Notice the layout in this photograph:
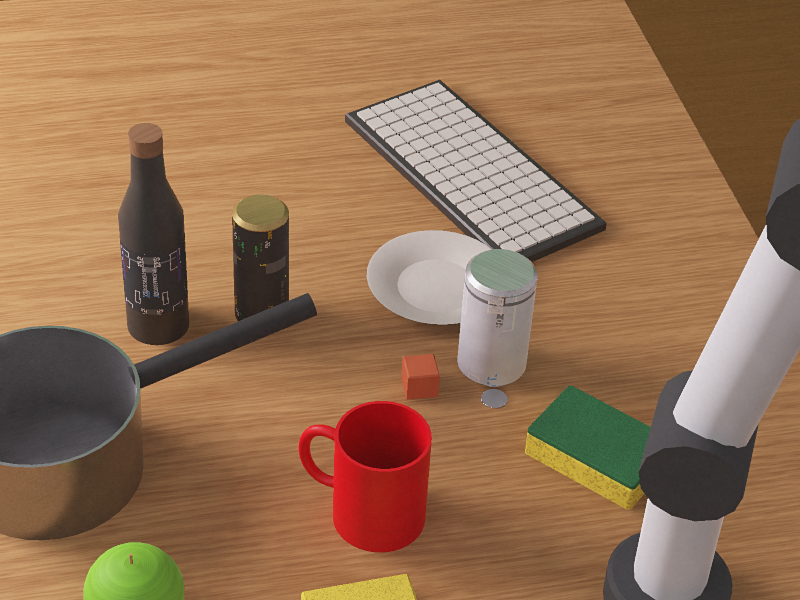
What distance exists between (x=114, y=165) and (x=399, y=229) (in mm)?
320

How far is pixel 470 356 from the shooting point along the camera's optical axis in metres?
1.638

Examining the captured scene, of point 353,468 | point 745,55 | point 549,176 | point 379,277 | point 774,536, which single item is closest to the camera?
point 353,468

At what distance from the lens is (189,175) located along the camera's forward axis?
6.151 feet

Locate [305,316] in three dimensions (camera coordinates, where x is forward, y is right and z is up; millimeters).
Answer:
(1552, -84, -15)

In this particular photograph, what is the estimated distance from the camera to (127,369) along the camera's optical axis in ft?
5.037

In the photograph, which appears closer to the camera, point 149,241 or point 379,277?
point 149,241

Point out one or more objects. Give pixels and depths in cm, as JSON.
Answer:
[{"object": "bottle", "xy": [152, 245], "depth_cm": 159.5}, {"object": "coin", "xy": [494, 398], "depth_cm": 164.3}]

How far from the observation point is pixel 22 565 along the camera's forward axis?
1.475m

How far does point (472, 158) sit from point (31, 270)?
484 mm

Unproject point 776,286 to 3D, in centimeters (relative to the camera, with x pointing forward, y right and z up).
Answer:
(119.1, 25.6, 0.9)

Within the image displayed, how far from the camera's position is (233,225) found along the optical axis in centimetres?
162.7

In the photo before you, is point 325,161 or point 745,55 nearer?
point 325,161

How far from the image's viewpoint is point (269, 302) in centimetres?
167.2

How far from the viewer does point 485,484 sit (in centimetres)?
156.5

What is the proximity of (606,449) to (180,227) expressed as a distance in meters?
0.437

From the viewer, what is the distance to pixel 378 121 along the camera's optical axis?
1.933 metres

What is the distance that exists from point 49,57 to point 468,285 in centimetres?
69.2
